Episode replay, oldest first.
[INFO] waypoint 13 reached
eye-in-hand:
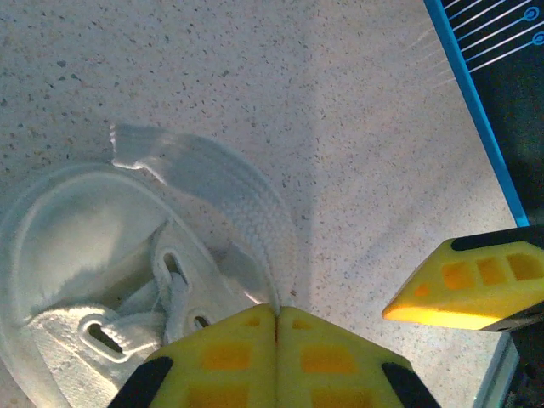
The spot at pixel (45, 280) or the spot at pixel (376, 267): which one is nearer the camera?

the spot at pixel (45, 280)

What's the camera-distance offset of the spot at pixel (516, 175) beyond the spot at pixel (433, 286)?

439 mm

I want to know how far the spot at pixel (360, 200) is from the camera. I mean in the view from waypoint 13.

318 mm

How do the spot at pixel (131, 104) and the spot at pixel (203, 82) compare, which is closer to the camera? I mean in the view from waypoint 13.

the spot at pixel (131, 104)

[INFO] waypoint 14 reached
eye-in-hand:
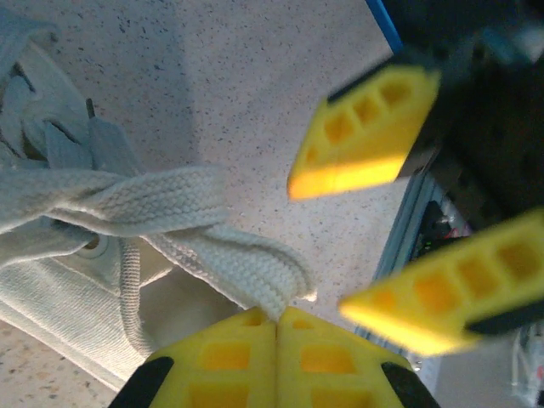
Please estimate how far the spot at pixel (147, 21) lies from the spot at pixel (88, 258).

201 mm

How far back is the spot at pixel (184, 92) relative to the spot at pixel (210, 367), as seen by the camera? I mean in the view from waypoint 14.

187 mm

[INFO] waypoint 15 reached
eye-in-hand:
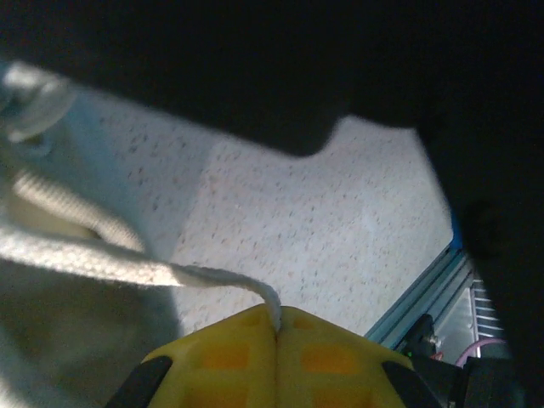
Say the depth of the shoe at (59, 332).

156 mm

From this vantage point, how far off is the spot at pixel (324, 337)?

72 mm

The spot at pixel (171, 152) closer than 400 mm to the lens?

yes

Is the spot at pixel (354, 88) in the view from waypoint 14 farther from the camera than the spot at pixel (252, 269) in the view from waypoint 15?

no

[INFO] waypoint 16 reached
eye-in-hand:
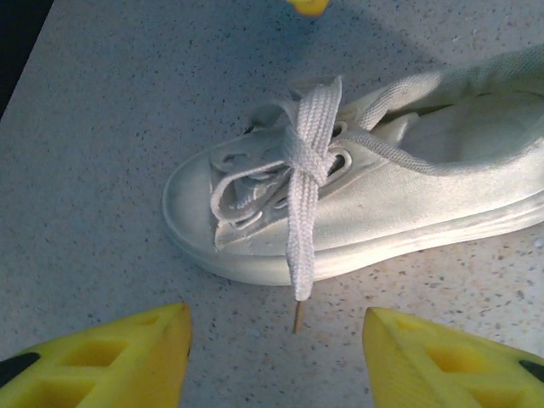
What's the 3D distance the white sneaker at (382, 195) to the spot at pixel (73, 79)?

409 mm

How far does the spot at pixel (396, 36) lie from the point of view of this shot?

249 mm

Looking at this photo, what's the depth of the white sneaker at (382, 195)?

147 mm

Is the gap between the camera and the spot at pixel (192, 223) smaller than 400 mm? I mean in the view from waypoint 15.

yes

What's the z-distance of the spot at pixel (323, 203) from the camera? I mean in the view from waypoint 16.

161 mm

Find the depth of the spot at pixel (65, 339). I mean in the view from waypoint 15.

157 mm

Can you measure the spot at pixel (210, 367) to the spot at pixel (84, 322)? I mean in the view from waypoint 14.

82 mm

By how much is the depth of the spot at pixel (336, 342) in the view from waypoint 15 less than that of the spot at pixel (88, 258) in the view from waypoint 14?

43 mm

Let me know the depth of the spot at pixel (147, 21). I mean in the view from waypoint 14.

240 mm

